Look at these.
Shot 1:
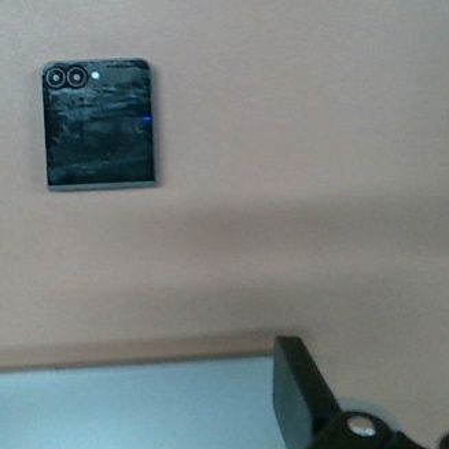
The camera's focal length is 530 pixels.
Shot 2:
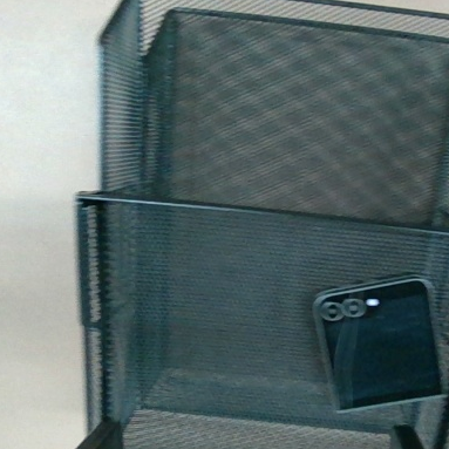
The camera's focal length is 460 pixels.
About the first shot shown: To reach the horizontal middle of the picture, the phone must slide right.
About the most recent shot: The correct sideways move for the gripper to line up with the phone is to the right.
